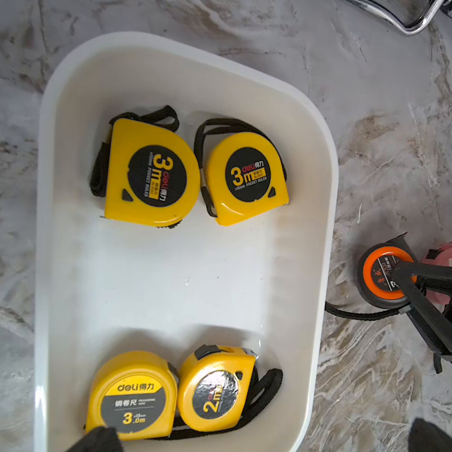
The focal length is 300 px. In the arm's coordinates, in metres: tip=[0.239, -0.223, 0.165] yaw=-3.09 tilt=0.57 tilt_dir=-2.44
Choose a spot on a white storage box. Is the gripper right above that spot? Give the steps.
White storage box: pixel (163, 292)
Going straight down, the gripper lands at: (175, 314)
Error right in the image ≈ -0.008 m
Error up in the image ≈ 0.016 m
Image right, in the arm's axes = (cos(yaw), sin(yaw)) = (cos(-3.09), sin(-3.09)) = (-0.999, -0.052)
Image up, in the arm's axes = (-sin(yaw), cos(yaw)) = (0.052, -0.999)
Move = error right × image right + error up × image up = -0.008 × (-0.999, -0.052) + 0.016 × (0.052, -0.999) = (0.009, -0.016) m
Goal = tip + move = (0.239, -0.223) + (0.009, -0.016) = (0.248, -0.239) m
Distance to move = √(0.009² + (-0.016)²) = 0.018 m
Lined up (within 0.02 m)? 0.018 < 0.02, so yes
